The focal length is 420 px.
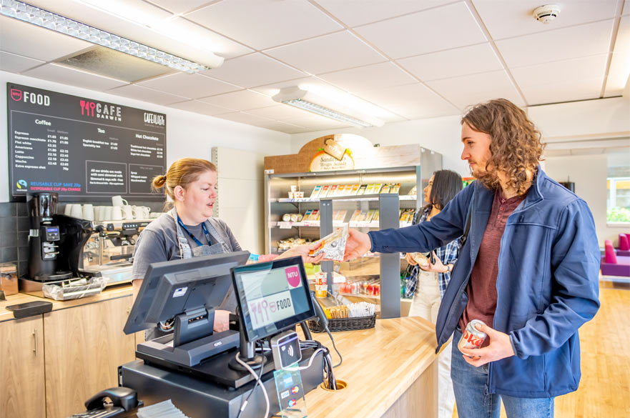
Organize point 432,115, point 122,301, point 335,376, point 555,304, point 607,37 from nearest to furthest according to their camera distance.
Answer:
point 555,304
point 335,376
point 607,37
point 122,301
point 432,115

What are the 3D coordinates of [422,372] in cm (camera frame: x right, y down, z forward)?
(52, 78, 199)

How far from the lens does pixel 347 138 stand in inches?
221

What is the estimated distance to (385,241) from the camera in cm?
211

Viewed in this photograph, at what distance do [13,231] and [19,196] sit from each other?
1.03ft

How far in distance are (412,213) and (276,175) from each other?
2.03 metres

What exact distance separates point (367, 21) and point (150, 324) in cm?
227

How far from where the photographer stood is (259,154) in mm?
6352

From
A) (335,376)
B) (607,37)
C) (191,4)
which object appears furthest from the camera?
(607,37)

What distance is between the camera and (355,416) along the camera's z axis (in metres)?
1.33

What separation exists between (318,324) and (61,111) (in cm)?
340

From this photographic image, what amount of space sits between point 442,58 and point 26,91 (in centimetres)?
364

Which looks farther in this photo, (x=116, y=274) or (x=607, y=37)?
(x=116, y=274)

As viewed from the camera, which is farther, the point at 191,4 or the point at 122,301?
the point at 122,301

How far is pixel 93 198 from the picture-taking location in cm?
424

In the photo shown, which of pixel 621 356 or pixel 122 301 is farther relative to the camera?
pixel 621 356

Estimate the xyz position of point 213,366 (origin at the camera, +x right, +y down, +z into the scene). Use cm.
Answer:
(-32, 49, 129)

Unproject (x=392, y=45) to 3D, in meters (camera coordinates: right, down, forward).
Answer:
(0.58, -1.22, 3.11)

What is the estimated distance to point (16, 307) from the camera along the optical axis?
3.01m

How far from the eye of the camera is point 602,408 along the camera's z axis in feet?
11.0

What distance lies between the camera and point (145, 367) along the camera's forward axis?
55.7 inches

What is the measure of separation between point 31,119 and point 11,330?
190 centimetres

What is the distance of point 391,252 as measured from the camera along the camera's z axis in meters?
2.13
